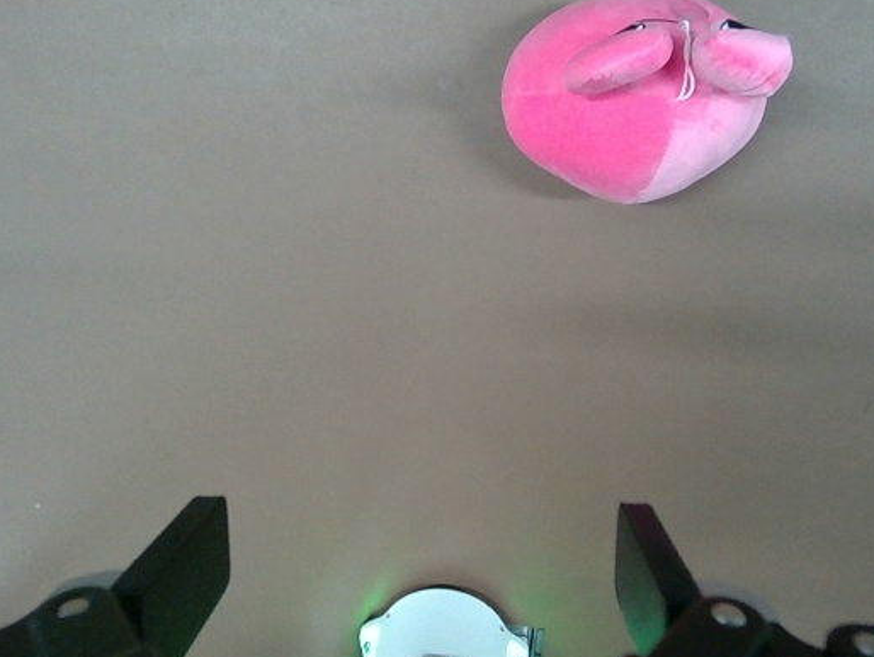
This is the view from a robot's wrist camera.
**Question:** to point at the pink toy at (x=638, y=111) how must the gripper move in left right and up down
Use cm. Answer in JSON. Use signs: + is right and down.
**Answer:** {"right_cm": 12, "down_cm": -15}

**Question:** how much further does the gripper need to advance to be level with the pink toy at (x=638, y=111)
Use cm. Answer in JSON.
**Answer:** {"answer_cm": 25}

